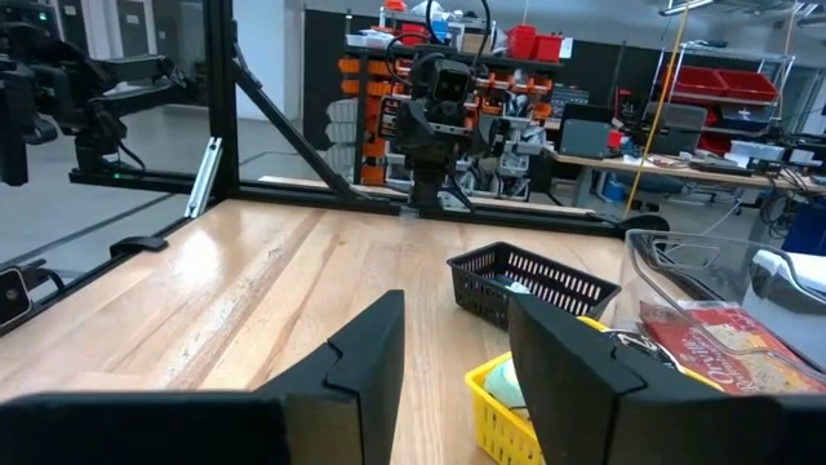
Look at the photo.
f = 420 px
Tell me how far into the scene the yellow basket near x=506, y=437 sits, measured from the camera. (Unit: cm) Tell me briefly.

Somewhere near 25.9 centimeters.

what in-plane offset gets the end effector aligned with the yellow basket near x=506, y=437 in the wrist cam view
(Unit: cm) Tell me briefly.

You'd go 4.6 centimeters right and 15.3 centimeters down.

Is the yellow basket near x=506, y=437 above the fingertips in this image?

No.

